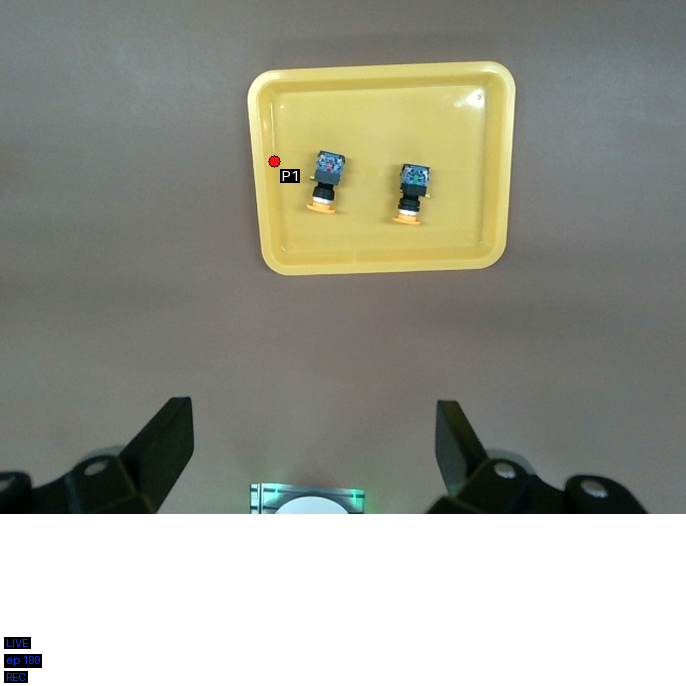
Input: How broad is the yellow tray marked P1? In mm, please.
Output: 334
